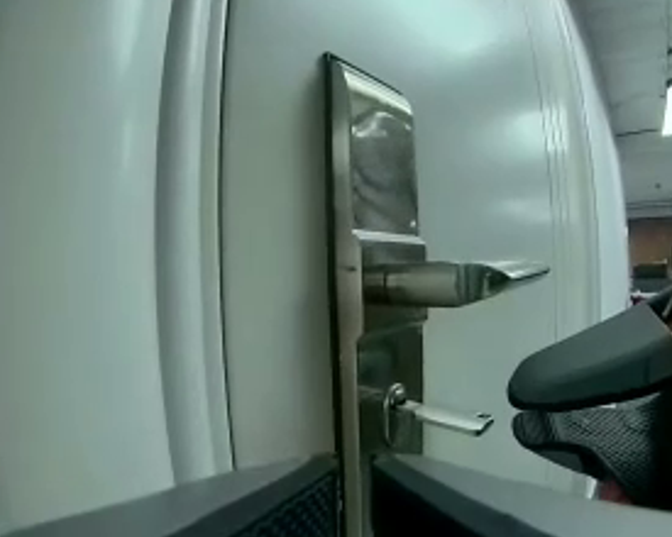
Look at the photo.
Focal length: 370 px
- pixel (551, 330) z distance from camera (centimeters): 50.4
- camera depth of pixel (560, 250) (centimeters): 56.7
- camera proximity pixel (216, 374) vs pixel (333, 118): pixel (216, 374)
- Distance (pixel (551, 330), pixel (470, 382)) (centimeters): 29.4
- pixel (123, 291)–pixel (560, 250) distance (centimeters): 64.5
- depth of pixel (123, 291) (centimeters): 10.7
